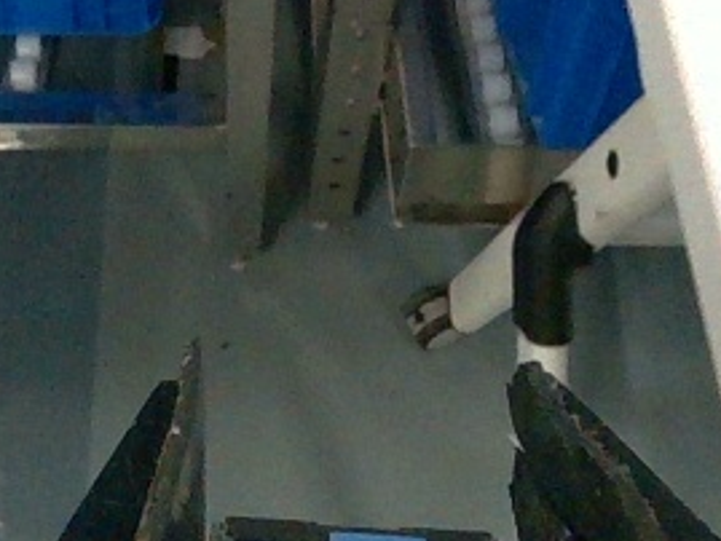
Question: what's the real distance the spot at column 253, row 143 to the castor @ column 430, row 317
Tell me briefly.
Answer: About 0.273 metres.

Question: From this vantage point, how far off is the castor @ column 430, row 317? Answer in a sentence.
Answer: I'd estimate 1.111 metres.

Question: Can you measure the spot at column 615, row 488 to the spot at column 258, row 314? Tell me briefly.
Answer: 1.081 metres

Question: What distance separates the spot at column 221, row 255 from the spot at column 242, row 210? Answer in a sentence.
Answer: That's roughly 0.129 metres.

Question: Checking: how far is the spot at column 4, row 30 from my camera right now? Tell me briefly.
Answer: Maybe 0.959 metres.

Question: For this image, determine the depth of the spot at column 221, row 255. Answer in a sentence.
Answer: It's about 1.186 metres away.

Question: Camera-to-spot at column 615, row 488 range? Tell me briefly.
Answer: 0.082 metres, roughly.

